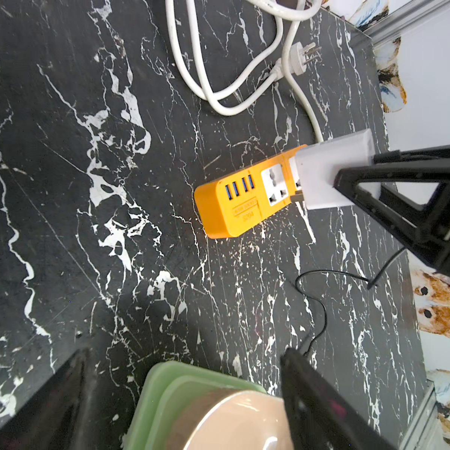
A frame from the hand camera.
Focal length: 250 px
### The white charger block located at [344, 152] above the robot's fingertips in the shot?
Yes

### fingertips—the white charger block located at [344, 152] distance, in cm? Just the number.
17.7

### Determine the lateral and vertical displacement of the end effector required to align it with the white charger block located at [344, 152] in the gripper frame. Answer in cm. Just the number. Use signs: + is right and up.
[11.6, 4.5]

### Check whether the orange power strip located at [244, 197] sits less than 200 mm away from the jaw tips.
Yes

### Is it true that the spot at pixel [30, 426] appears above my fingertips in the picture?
No

